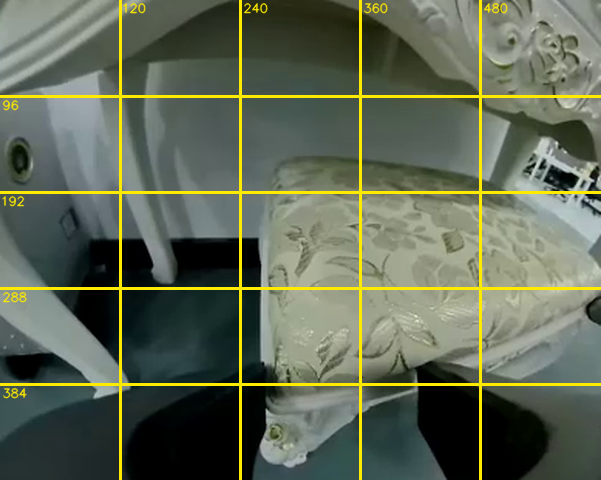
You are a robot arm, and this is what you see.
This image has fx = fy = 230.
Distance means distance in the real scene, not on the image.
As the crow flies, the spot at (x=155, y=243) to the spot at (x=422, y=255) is 58.7 cm.
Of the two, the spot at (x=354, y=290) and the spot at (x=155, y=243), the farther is the spot at (x=155, y=243).
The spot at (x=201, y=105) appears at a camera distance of 45.2 cm.
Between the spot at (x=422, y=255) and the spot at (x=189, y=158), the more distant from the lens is the spot at (x=189, y=158).
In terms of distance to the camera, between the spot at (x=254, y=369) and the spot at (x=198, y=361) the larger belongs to the spot at (x=198, y=361).
